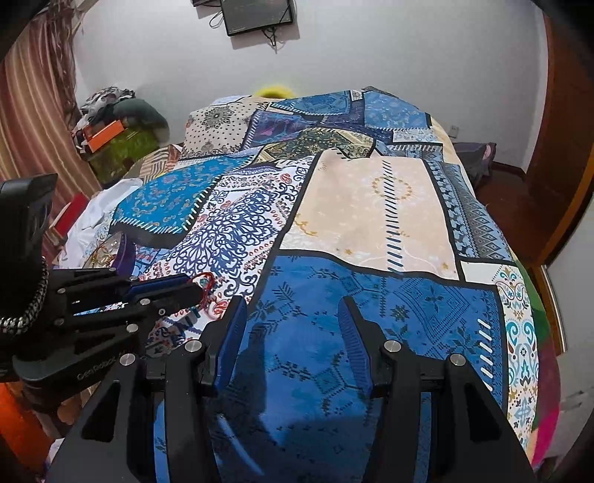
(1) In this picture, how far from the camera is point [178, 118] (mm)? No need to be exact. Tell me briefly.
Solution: That's 1417 mm.
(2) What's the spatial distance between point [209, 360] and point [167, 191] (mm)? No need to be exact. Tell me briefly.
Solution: Estimated: 391 mm.
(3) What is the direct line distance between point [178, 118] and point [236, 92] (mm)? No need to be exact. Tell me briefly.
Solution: approx 523 mm
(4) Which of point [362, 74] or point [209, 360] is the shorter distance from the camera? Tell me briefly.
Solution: Should be point [209, 360].
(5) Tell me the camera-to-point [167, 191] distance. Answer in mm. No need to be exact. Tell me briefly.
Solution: Roughly 376 mm from the viewpoint.
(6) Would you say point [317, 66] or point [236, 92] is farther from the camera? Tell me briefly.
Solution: Point [236, 92] is farther.
